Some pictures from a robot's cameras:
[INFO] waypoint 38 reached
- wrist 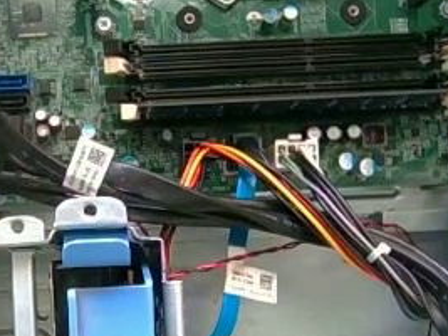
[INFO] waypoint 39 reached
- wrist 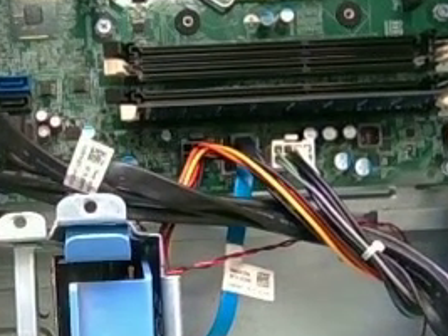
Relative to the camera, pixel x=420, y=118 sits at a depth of 33cm.
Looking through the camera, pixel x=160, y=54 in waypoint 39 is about 31cm away.
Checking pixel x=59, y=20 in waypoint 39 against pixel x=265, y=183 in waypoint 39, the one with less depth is pixel x=265, y=183 in waypoint 39.
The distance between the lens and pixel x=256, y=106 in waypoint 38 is 30cm.
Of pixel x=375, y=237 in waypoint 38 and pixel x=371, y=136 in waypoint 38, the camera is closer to pixel x=375, y=237 in waypoint 38.
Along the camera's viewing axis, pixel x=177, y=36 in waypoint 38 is 31cm out.
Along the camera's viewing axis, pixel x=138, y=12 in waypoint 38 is 31cm out.
